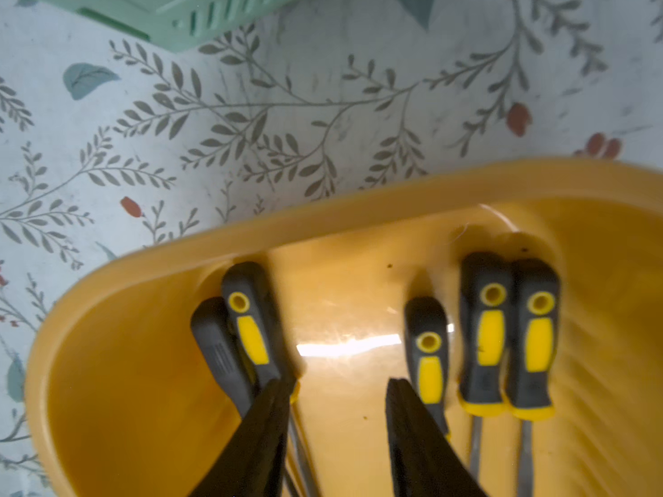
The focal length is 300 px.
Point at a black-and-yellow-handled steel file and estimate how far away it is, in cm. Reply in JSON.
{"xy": [427, 346], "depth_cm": 11.1}
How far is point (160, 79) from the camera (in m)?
0.12
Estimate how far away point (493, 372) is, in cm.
11.6
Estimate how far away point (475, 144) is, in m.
0.11
